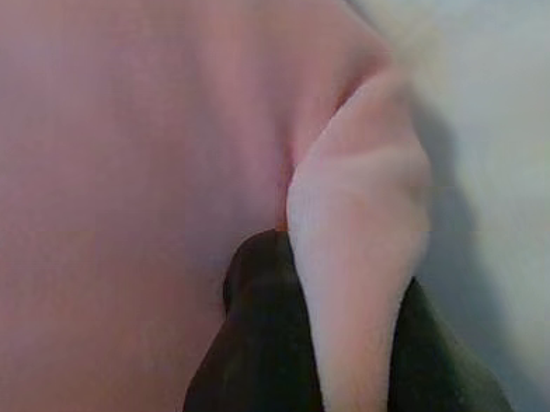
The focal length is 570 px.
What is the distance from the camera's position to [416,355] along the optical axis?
0.063 metres

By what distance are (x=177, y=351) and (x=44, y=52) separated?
5.7 centimetres

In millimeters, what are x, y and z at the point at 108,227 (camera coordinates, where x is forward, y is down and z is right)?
(92, 4, -27)

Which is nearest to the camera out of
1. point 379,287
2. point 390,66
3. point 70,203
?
point 379,287

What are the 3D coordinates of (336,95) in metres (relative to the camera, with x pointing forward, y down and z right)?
(0.104, -0.020, 0.011)

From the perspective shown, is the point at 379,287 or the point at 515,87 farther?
the point at 515,87

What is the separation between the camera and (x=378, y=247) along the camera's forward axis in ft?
0.241

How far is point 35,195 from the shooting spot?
90 millimetres

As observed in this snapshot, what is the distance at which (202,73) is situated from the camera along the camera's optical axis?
104mm

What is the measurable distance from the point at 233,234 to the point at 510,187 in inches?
2.22

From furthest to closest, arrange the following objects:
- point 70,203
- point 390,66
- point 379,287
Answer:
point 390,66
point 70,203
point 379,287

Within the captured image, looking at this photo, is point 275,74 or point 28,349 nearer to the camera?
point 28,349

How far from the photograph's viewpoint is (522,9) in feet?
0.416

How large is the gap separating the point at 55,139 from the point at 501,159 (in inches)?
3.29

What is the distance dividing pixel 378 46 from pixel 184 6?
3.9 cm

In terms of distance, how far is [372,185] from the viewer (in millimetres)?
88

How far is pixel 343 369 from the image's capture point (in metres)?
0.062

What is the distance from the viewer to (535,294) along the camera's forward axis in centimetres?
10.8

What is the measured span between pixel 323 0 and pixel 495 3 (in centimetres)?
4.3

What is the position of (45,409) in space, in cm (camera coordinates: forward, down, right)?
(7.8, 2.8, -3.1)

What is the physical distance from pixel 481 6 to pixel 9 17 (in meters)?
0.099

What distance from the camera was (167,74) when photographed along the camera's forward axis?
0.103 meters
